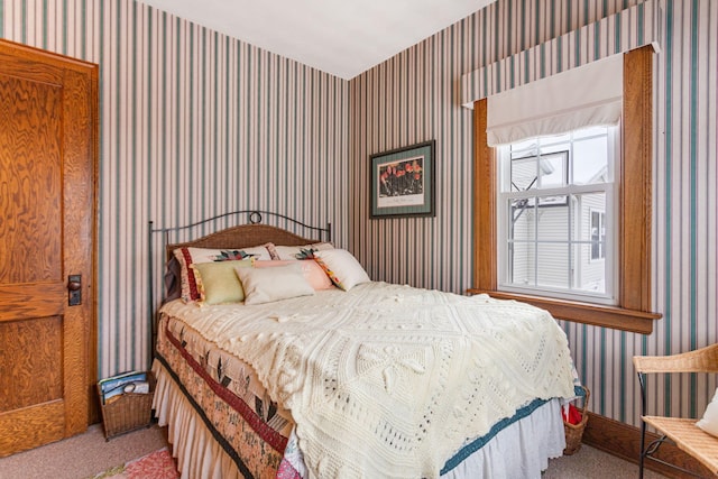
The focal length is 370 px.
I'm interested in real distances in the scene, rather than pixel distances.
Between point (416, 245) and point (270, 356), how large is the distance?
2.02 meters

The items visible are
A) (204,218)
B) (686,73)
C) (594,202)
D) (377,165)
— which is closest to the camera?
(686,73)

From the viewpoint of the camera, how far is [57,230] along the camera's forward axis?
2203 mm

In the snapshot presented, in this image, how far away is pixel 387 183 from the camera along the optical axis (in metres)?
3.37

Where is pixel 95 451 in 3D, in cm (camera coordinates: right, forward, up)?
(-146, 207, -118)

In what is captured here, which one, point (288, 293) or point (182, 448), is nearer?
point (182, 448)

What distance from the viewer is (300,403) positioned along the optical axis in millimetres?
1081

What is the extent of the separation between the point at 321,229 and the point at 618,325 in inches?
94.2

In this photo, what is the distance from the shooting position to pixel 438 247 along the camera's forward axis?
298 centimetres

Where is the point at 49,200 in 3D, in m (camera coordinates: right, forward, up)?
(-1.81, 2.18, 0.23)

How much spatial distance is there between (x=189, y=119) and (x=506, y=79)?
7.38 feet

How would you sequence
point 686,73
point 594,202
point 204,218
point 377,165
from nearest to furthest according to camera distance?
point 686,73, point 594,202, point 204,218, point 377,165

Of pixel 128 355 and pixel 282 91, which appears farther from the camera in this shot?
pixel 282 91

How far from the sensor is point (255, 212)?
3088 millimetres

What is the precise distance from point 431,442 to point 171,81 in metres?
2.79

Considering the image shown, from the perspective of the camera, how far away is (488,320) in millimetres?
1725

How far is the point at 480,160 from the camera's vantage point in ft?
8.72

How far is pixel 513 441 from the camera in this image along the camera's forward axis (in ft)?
5.33

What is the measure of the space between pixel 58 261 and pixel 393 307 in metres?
1.99

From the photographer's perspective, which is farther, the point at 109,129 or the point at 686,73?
the point at 109,129

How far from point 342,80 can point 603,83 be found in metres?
2.35

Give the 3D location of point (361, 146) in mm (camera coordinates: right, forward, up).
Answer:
(27, 3645, 912)

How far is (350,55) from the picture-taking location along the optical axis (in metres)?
3.25
